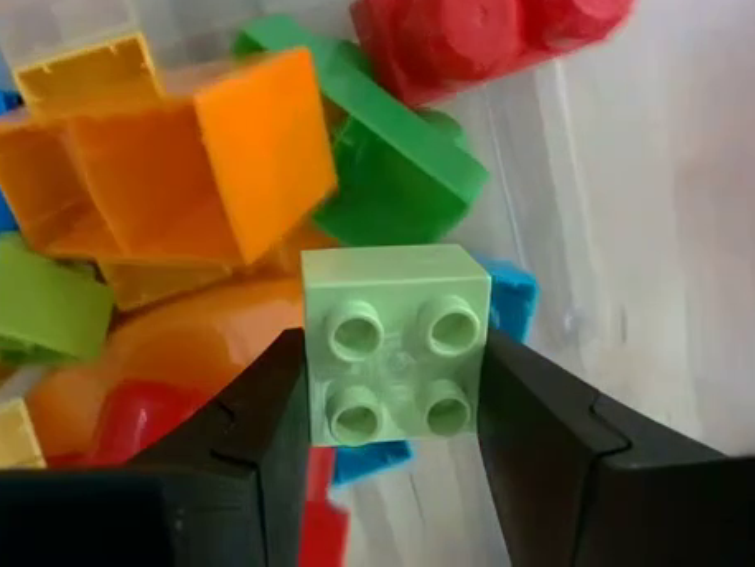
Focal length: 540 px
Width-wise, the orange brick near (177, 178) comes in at 30 millimeters.
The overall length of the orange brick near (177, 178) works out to 68 millimeters.
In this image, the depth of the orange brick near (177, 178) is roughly 101 millimeters.
